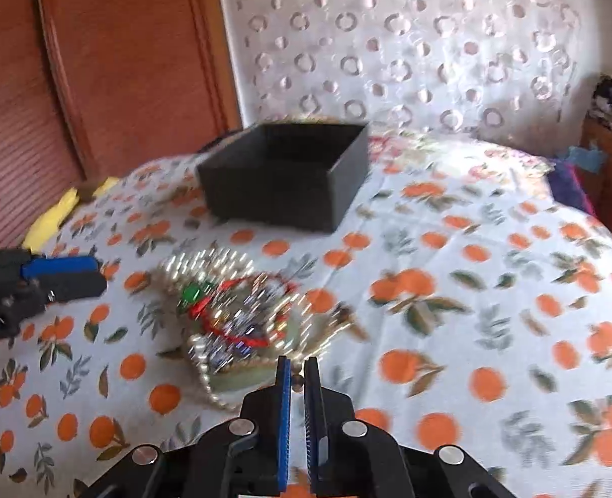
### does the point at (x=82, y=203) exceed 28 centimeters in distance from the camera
yes

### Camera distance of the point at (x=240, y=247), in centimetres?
24.9 centimeters

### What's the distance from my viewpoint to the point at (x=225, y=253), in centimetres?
24.2 centimeters

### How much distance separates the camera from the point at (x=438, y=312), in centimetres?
17.7 centimeters

